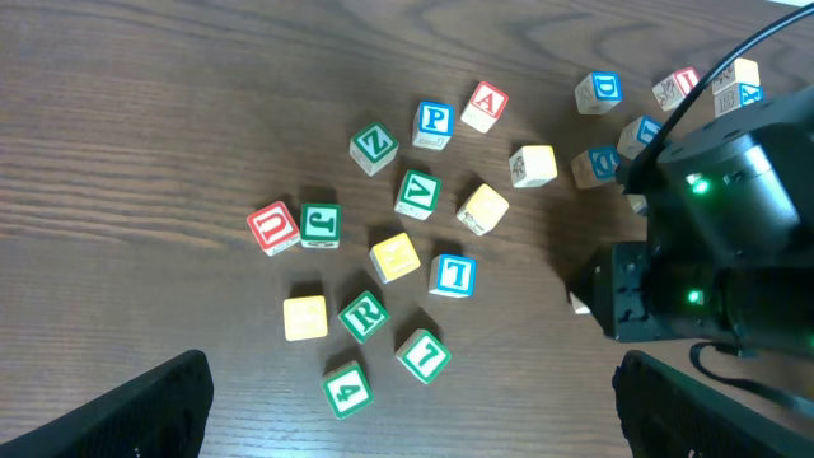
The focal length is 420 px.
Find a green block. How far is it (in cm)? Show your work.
Position in the image: (363, 317)
Opposite edges: (348, 330), (379, 303)
Apparent span = sqrt((379 - 348)**2 + (330 - 303)**2) = 41 px
Physical span ~ 3.0 cm
Distance from the camera = focal length * physical span / apparent span = 420 * 3.0 / 41 = 30.7 cm
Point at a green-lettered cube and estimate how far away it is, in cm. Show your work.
Position in the image: (425, 356)
Opposite edges: (408, 339), (440, 371)
Apparent span = sqrt((440 - 408)**2 + (371 - 339)**2) = 45 px
Physical span ~ 3.4 cm
Distance from the camera = focal length * physical span / apparent span = 420 * 3.4 / 45 = 31.7 cm
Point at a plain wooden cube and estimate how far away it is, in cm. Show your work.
Position in the image: (532, 164)
Opposite edges: (510, 168), (555, 164)
Apparent span = sqrt((555 - 510)**2 + (168 - 164)**2) = 45 px
Physical span ~ 4.0 cm
Distance from the camera = focal length * physical span / apparent span = 420 * 4.0 / 45 = 37.3 cm
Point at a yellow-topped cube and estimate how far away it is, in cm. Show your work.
Position in the image: (394, 256)
Opposite edges: (375, 267), (413, 248)
Apparent span = sqrt((413 - 375)**2 + (267 - 248)**2) = 42 px
Physical span ~ 3.5 cm
Distance from the camera = focal length * physical span / apparent span = 420 * 3.5 / 42 = 35.0 cm
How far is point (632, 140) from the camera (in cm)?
40.3
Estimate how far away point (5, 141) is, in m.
0.323
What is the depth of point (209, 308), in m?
0.324
